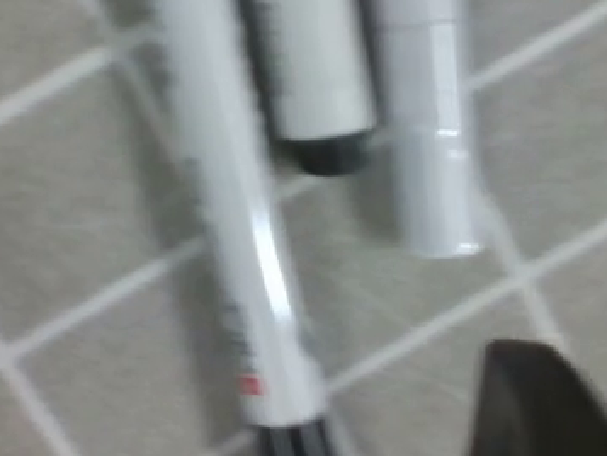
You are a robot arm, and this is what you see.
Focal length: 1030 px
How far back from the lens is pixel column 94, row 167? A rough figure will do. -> Approx. 183 mm
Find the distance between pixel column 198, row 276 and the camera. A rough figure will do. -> Approx. 191 mm
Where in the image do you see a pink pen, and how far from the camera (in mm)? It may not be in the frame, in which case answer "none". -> none
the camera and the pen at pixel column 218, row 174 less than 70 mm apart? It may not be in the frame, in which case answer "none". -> Nope
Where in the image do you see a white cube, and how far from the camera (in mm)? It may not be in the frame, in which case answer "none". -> none
